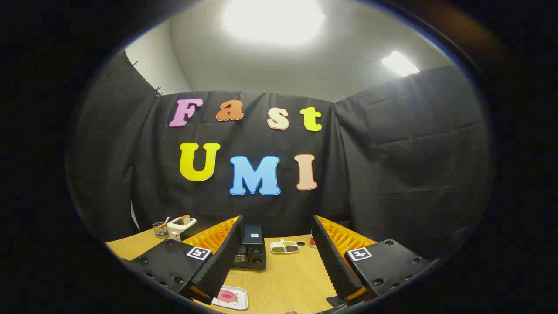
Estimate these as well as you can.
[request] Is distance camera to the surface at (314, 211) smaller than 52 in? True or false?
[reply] True.
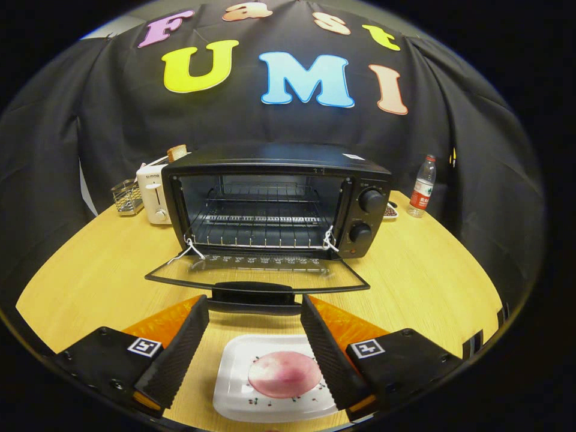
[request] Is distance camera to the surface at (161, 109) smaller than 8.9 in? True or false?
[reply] False.
